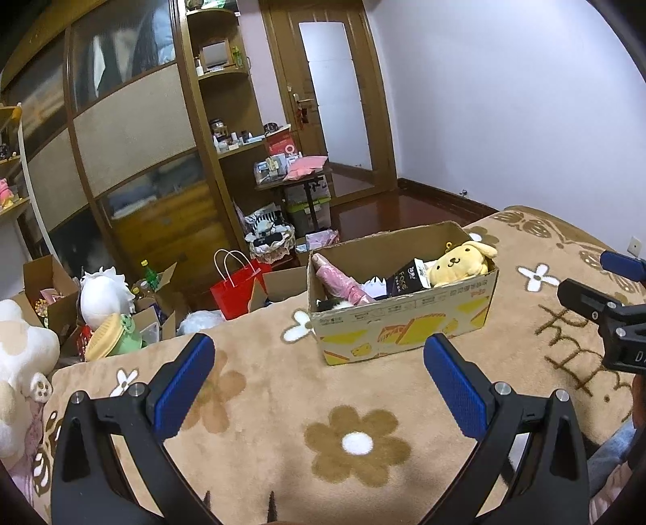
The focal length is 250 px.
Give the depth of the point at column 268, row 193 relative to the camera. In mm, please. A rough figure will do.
About 1514 mm
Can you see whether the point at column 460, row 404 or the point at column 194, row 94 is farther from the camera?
The point at column 194, row 94
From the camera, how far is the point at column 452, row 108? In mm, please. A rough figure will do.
About 1295 mm
